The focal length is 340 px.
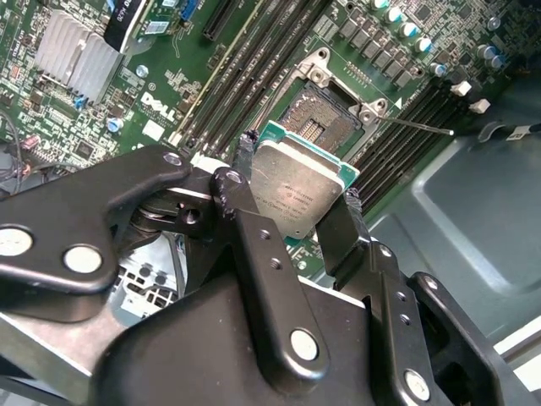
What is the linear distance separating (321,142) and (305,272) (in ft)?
0.42

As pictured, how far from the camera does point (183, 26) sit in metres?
0.22

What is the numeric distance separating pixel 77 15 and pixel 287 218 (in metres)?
0.19

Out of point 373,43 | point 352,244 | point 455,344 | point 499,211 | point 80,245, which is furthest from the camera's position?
point 373,43

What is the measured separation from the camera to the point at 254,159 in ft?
0.46

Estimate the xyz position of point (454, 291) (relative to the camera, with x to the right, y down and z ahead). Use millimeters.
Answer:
(103, 50, 185)

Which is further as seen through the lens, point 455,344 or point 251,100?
point 251,100

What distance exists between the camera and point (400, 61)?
225 millimetres

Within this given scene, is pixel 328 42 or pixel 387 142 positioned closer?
pixel 328 42

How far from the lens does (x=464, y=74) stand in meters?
0.23

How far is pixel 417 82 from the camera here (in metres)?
0.23

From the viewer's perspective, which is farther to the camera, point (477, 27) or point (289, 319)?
point (477, 27)

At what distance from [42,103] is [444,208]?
295 millimetres

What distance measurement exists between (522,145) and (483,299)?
10.4cm

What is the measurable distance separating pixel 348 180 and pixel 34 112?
233 mm

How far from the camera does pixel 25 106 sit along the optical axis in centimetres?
23.9

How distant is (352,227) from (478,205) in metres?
0.13

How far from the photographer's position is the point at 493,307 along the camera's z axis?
0.531 ft

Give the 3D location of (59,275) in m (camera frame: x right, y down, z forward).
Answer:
(-0.036, 0.013, 0.057)

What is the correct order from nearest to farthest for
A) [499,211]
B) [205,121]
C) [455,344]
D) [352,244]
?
[455,344]
[352,244]
[499,211]
[205,121]

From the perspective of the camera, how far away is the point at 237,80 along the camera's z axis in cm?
23.0

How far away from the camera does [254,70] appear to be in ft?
0.75

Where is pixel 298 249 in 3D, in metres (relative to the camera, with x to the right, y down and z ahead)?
(0.026, 0.043, 0.300)
